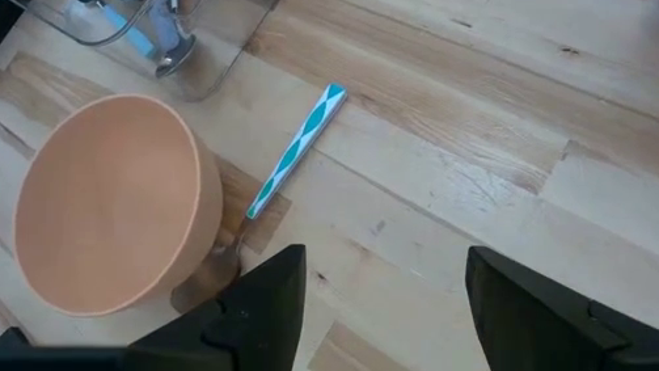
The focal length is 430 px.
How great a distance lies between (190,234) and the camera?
10.09 inches

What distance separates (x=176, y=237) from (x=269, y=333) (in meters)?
0.280

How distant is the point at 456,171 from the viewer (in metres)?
0.289

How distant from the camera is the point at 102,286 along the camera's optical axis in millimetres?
305

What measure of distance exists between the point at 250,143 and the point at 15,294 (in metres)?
0.252

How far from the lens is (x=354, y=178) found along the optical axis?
0.311 m

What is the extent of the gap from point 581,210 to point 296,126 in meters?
0.209

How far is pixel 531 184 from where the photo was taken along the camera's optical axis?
272 mm

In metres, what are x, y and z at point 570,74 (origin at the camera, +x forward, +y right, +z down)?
(0.282, 0.165, -0.076)

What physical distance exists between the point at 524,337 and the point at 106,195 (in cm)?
34.5

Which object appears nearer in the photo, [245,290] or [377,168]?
[245,290]

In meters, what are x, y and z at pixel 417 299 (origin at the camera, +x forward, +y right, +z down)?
(0.276, 0.058, 0.075)

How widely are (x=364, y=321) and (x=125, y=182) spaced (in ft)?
0.723

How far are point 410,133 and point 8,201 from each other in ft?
1.255

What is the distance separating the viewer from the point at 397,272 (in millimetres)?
284

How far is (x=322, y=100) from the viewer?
325mm

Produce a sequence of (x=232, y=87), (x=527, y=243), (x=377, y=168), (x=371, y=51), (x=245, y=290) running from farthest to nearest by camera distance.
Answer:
(x=232, y=87) → (x=371, y=51) → (x=377, y=168) → (x=527, y=243) → (x=245, y=290)

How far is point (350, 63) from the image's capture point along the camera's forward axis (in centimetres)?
33.7

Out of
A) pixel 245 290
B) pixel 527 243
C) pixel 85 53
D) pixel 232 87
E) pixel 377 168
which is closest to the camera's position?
pixel 245 290

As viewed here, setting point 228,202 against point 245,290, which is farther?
point 228,202

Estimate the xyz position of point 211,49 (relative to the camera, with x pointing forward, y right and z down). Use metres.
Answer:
(0.384, -0.105, -0.121)

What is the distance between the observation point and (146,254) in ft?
1.097
